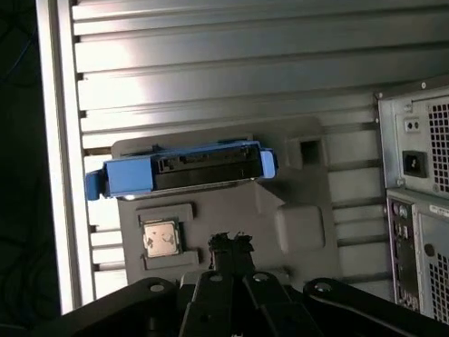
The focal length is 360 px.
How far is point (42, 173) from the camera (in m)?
1.168
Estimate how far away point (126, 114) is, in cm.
37.2
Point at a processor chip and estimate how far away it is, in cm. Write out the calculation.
Location: (161, 232)
Opposite edges: (143, 240), (179, 235)
Size in pixels = √((179 - 143)² + (240 - 235)²) = 36 px
True size ≈ 3.5 cm
Depth = focal length · true size / size in pixels = 360 · 3.5 / 36 = 35.0 cm
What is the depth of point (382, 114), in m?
0.368
